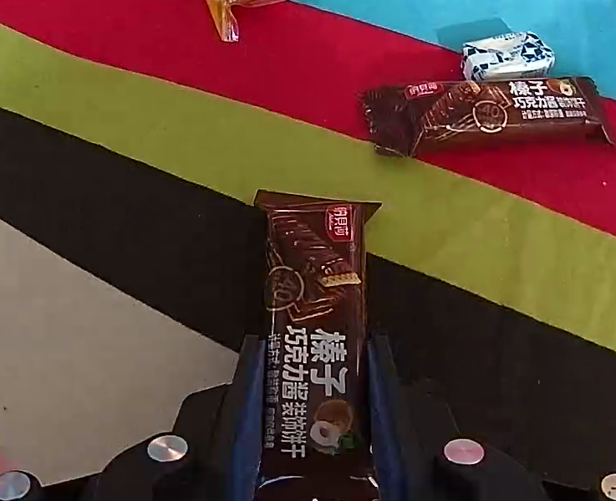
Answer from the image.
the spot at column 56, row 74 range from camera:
210 millimeters
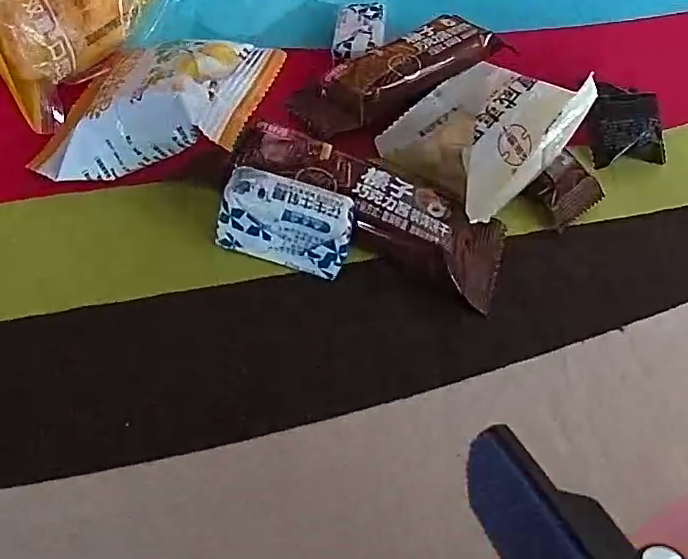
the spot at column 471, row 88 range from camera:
210 millimeters
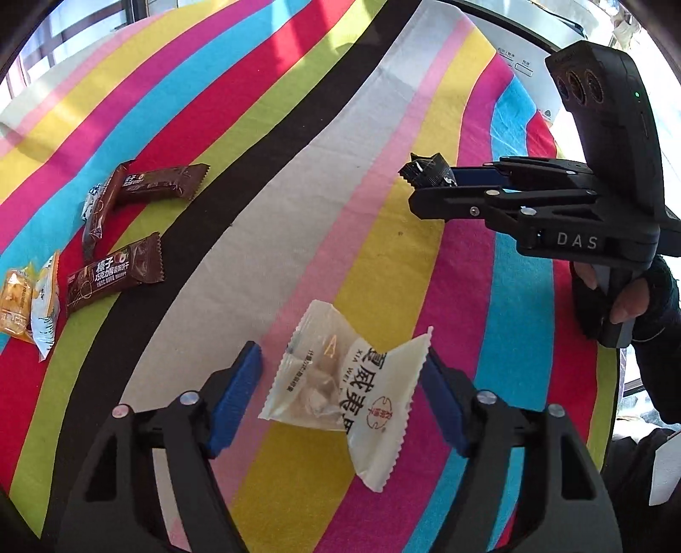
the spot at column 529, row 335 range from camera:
136 millimeters
